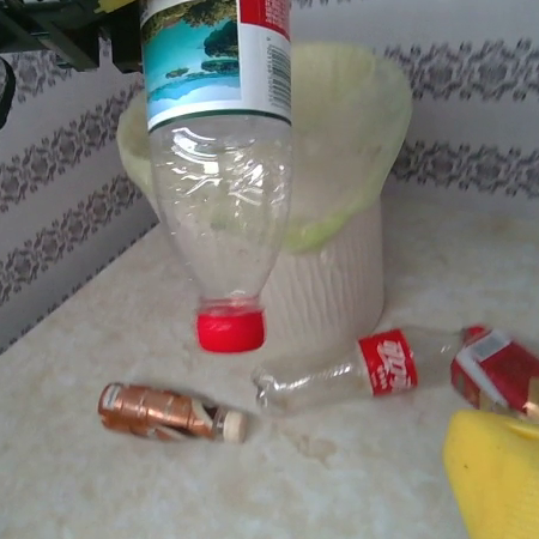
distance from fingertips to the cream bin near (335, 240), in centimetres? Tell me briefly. About 36.6 cm.
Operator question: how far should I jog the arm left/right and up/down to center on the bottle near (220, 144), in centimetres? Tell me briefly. Go 0.5 cm right and 2.8 cm up.
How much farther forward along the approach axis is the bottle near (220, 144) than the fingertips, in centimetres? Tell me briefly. Estimated 13.1 cm.
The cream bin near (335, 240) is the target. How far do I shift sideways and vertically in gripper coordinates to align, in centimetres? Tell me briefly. Go 11.7 cm right and 10.4 cm down.
